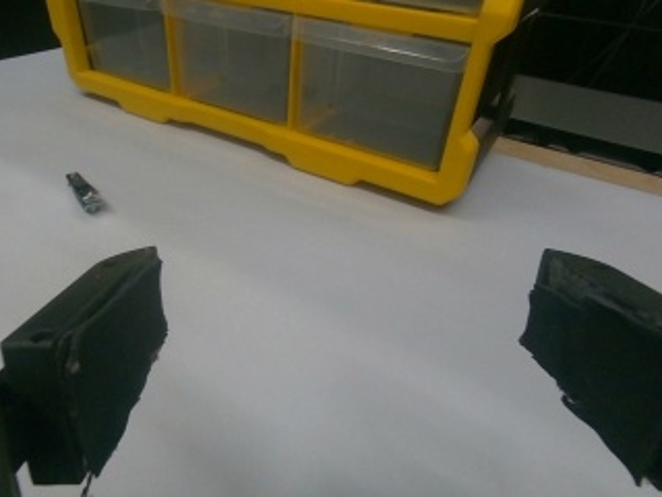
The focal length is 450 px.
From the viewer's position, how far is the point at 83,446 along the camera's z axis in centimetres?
5.9

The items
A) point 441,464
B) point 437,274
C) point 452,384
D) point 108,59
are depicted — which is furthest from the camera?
point 108,59

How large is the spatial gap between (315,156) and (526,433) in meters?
0.223

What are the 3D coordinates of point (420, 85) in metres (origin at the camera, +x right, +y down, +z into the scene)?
(0.055, -0.100, 0.280)

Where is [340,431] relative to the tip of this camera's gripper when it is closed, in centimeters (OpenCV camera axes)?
(0.3, 6.4, 6.1)

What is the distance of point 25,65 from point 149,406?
52.0cm

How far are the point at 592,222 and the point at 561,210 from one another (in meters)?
0.021

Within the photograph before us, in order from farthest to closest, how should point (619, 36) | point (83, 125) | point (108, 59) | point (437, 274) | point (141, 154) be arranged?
point (619, 36), point (108, 59), point (83, 125), point (141, 154), point (437, 274)

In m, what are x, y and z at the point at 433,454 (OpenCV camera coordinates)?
(0.038, 0.077, 0.170)

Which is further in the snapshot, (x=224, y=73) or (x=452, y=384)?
(x=224, y=73)

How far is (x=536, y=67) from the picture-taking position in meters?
1.517

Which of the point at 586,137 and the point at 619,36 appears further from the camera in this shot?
the point at 586,137

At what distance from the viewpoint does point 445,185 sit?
0.968 ft

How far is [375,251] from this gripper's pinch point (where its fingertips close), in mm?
159

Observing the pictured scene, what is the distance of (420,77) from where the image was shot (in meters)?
0.277

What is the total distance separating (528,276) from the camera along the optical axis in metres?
0.264

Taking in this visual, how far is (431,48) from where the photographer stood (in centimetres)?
26.2

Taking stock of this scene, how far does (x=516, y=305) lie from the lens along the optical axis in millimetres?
243

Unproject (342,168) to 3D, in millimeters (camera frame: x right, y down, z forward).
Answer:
(8, -57, 325)

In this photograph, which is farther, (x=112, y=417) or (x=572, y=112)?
(x=572, y=112)

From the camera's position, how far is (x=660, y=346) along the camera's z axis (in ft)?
0.225

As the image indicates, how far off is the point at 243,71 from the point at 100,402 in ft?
1.050

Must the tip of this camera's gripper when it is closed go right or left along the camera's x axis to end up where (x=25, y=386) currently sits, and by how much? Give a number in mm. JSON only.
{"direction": "left", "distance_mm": 40}

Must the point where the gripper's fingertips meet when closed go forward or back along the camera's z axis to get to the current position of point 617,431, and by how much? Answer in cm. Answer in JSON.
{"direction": "back", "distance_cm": 3.5}

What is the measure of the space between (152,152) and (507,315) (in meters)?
0.280

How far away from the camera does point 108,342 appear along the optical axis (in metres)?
0.065

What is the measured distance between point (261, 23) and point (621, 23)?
1452 mm
